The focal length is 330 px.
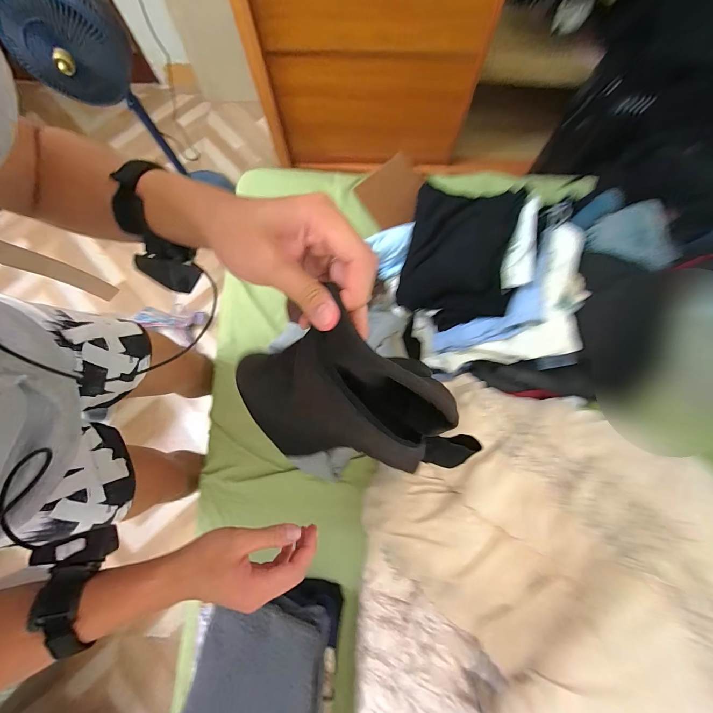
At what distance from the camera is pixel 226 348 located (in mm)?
895

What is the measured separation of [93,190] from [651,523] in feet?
2.791

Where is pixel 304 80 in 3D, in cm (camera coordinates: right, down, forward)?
(-16.6, -87.2, 104.9)

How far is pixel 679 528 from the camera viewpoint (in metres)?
0.505

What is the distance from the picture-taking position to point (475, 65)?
0.938 metres

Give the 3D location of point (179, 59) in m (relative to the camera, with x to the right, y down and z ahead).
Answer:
(-0.729, -1.224, 1.371)

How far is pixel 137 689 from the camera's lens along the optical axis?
119.4 centimetres

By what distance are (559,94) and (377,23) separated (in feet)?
2.222

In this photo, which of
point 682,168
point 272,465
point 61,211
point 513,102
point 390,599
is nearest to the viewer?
point 61,211

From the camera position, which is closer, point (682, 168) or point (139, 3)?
point (682, 168)

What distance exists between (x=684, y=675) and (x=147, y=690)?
1.597 m

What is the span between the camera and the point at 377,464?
32.24 inches

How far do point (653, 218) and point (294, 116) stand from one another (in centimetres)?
114.4

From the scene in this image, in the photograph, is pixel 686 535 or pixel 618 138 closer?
pixel 686 535

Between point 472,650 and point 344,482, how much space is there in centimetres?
41.3

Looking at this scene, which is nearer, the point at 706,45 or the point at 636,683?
the point at 636,683

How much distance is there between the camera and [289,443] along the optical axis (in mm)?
660

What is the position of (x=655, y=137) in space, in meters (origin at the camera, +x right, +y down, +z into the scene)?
(0.812, -0.595, 0.901)

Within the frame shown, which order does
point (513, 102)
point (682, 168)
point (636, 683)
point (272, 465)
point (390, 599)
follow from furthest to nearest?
1. point (513, 102)
2. point (682, 168)
3. point (272, 465)
4. point (390, 599)
5. point (636, 683)

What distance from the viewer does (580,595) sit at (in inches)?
21.67

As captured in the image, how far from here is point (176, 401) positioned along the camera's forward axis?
4.384 ft

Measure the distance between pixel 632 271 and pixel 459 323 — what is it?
0.381 meters

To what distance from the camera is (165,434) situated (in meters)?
1.285
